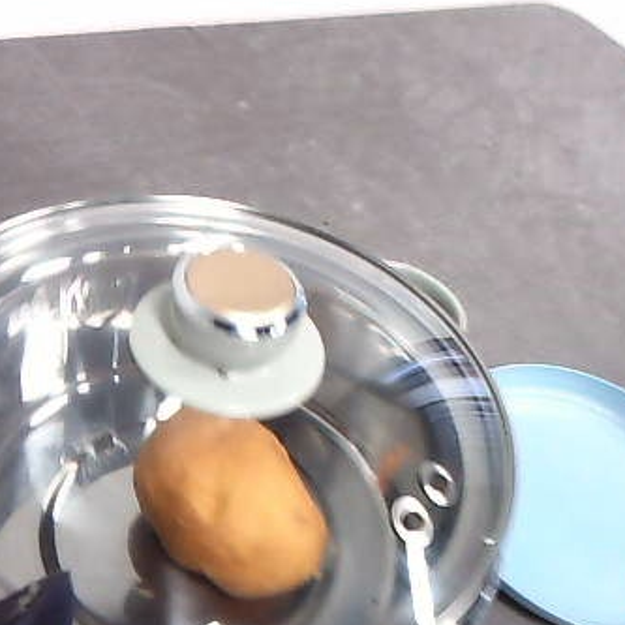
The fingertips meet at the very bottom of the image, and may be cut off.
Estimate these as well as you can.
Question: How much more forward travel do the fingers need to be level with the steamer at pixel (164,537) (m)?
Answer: Roughly 0.215 m.

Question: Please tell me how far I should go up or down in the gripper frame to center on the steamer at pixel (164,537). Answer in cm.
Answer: For the arm to point straight at the steamer at pixel (164,537), its up/down shift in the gripper's frame is 10.5 cm down.

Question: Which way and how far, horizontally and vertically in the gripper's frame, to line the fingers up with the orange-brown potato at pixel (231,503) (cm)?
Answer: Aligning the claw with the orange-brown potato at pixel (231,503) in gripper coordinates takes 5.4 cm left and 8.1 cm down.

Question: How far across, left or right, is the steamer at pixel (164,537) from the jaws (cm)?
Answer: 8.7 cm left to line up with the steamer at pixel (164,537).

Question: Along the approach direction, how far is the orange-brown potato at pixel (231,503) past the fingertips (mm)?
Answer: That'd be 200 mm.

